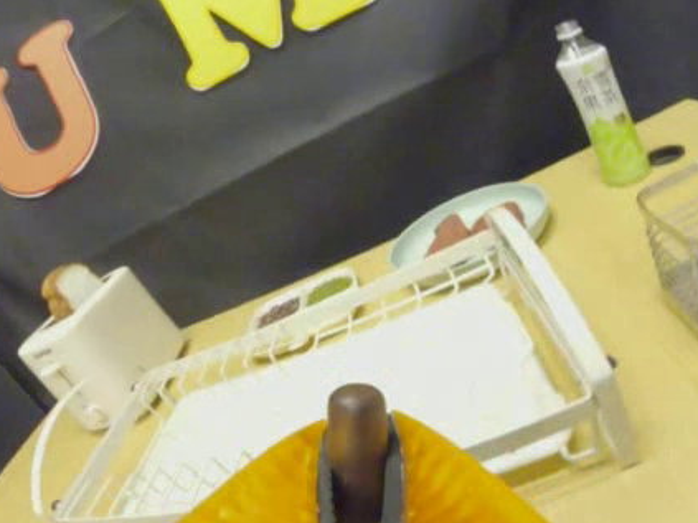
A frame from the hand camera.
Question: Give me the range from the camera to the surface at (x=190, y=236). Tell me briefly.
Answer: Its depth is about 88.8 cm.

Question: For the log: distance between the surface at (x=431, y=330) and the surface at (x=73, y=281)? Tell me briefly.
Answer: approx 45.2 cm

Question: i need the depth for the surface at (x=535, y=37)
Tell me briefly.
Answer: Somewhere near 74.5 cm.

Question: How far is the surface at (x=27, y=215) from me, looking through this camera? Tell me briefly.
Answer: The depth is 86.5 cm.

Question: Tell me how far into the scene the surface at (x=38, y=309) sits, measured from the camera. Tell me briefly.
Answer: About 93.3 cm from the camera.

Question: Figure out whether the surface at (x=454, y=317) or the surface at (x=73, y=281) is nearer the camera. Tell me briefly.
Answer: The surface at (x=454, y=317) is in front.

